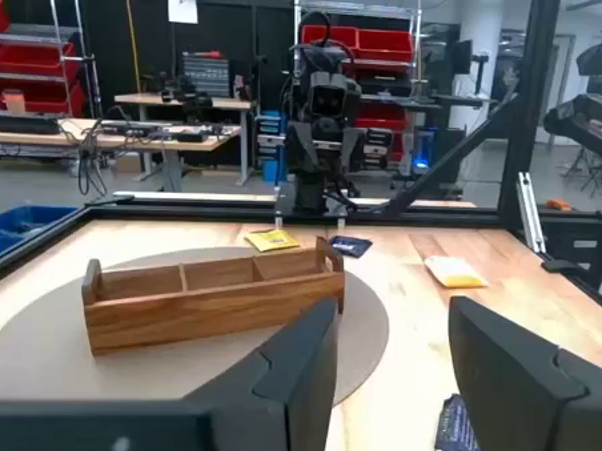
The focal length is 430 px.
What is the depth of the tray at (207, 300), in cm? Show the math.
Actual size ≈ 23.6 cm
Edge pixels: (85, 309), (342, 277)
Size in pixels = sqrt((342 - 85)^2 + (309 - 277)^2) = 259 px
Distance from the camera = focal length * actual size / size in pixels = 430 * 23.6 / 259 = 39.2 cm
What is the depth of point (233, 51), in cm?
401.6
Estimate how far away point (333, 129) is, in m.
0.569
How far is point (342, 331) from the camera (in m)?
0.440
